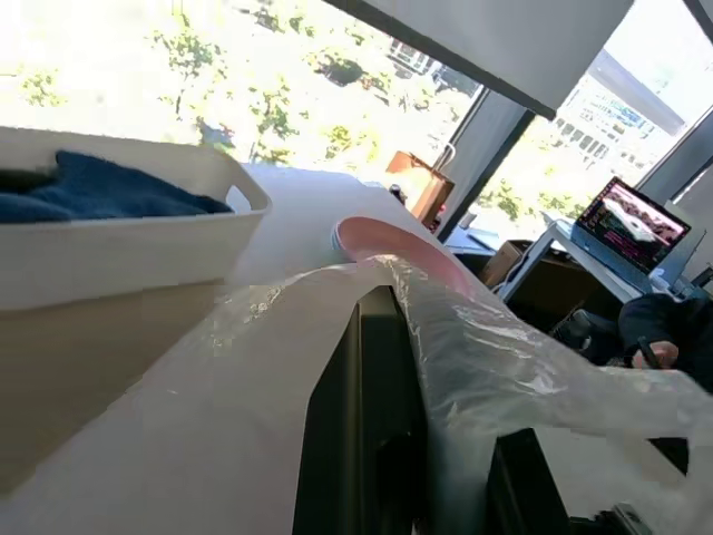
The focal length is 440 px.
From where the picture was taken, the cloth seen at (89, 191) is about 36 centimeters away.
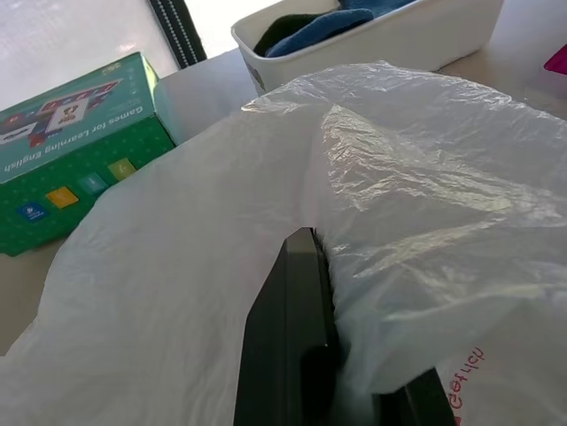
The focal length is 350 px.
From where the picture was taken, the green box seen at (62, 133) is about 32 centimeters away.
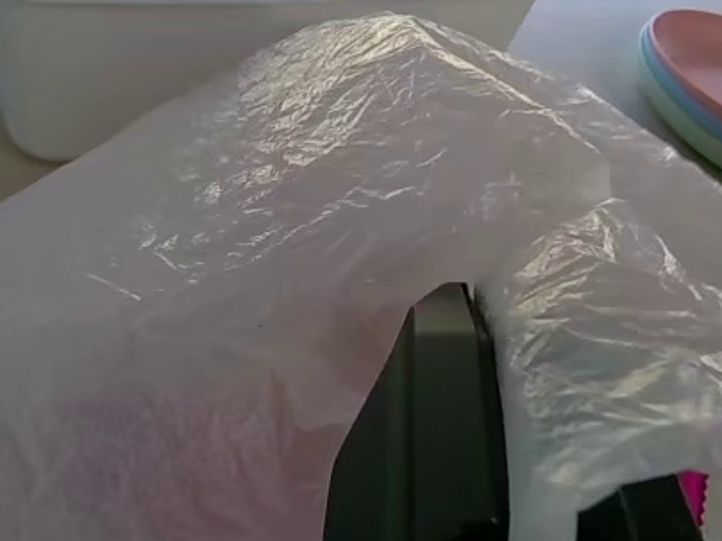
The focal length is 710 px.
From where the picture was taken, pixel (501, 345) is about 7 centimeters away.
